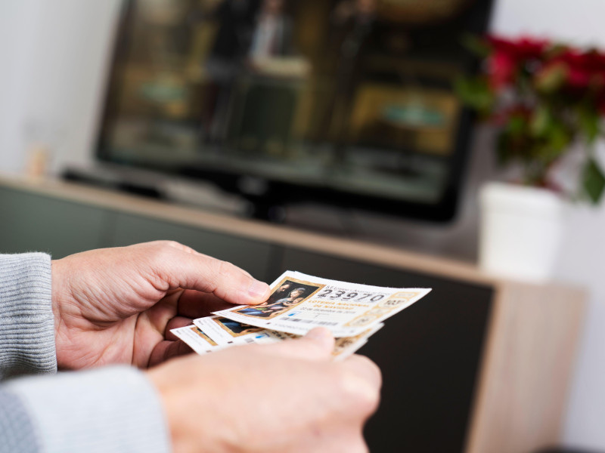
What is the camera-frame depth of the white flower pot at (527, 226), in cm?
131.5
